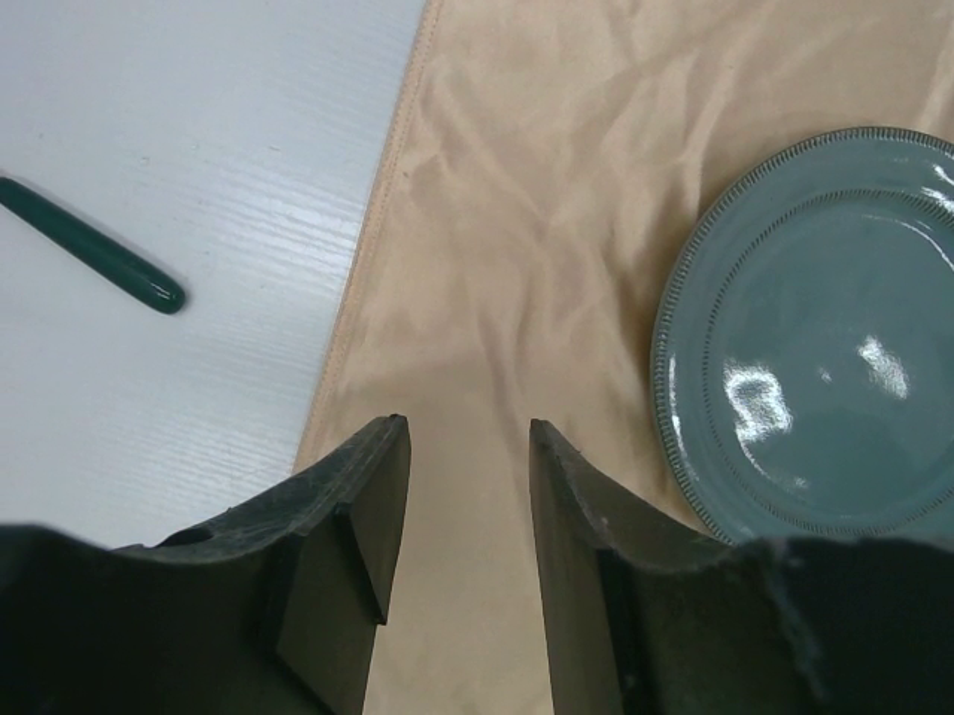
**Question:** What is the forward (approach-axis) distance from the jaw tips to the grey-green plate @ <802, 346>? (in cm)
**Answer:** 10.3 cm

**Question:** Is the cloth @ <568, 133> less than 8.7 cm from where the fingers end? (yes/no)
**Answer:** no

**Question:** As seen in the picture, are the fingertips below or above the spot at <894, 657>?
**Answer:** above

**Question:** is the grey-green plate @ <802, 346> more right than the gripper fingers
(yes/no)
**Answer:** yes

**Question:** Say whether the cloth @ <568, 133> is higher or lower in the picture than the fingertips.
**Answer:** higher

